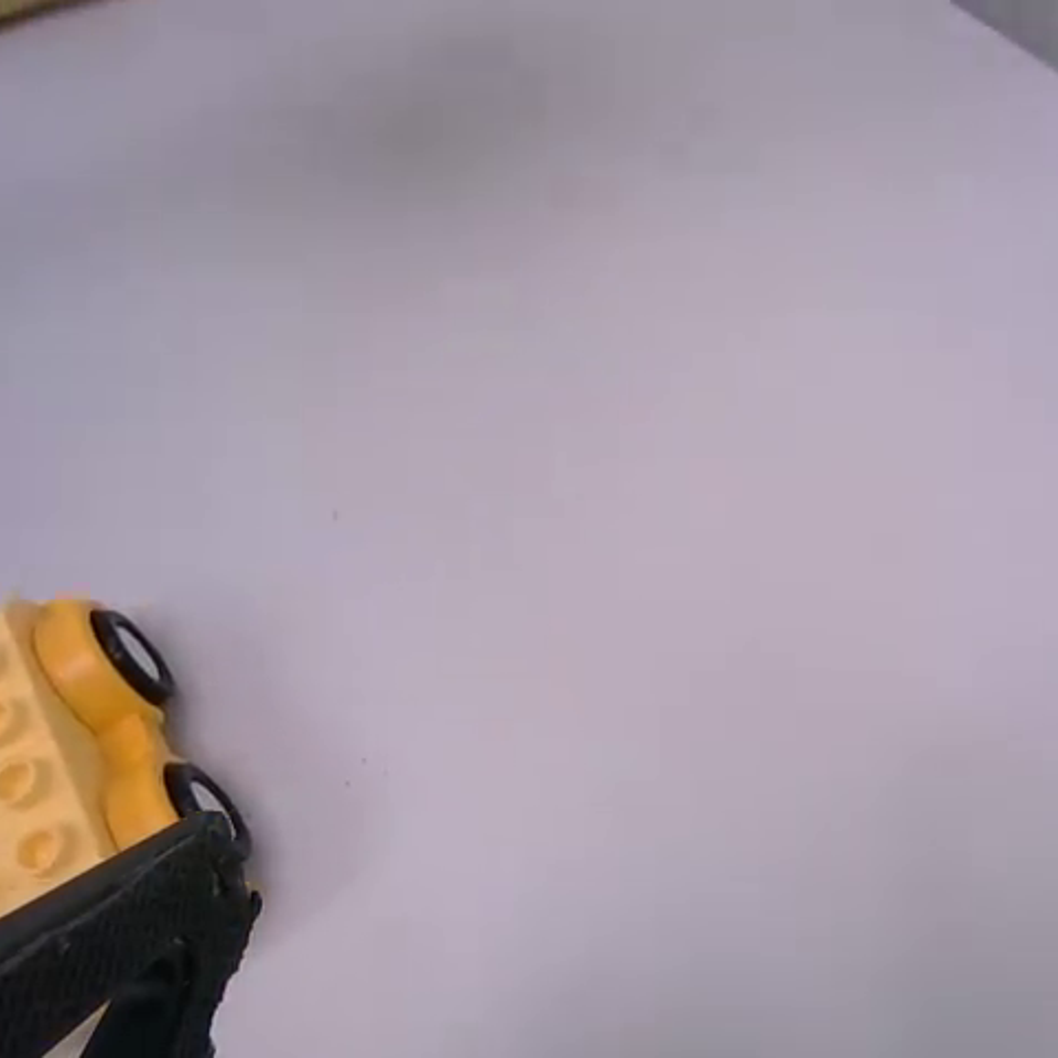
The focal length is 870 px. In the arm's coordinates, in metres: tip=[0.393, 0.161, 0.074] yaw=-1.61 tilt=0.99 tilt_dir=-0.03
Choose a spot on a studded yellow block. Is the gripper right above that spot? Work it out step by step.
Studded yellow block: at (54, 781)
Spot straight below the gripper: (670, 956)
Offset right in the picture ≈ -0.125 m
Offset up in the picture ≈ 0.028 m
Picture right, in the arm's axes = (cos(yaw), sin(yaw)) = (cos(-1.61), sin(-1.61)) = (-0.039, -0.999)
Picture up, in the arm's axes = (-sin(yaw), cos(yaw)) = (0.999, -0.039)
Move = offset right × picture right + offset up × picture up = -0.125 × (-0.039, -0.999) + 0.028 × (0.999, -0.039) = (0.033, 0.124) m
Target = tip + move = (0.393, 0.161) + (0.033, 0.124) = (0.426, 0.285) m
Length of the move = √(0.033² + 0.124²) = 0.128 m
Lined up (within 0.02 m)? 0.128 ≥ 0.02, so no
